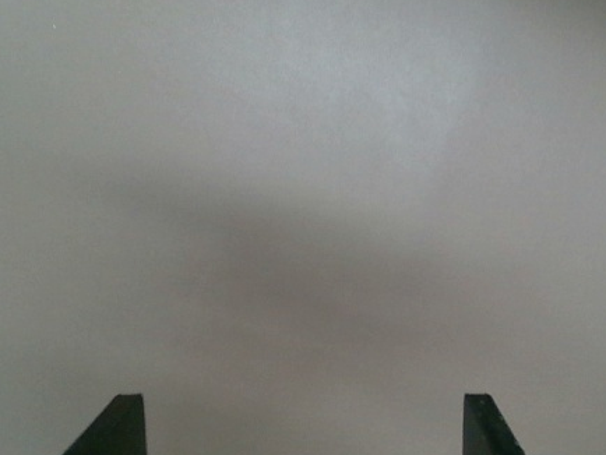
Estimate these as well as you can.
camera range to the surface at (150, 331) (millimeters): 544
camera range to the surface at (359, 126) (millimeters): 506
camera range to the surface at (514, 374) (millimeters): 537
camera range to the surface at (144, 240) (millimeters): 531
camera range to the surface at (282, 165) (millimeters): 515
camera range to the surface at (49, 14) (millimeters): 502
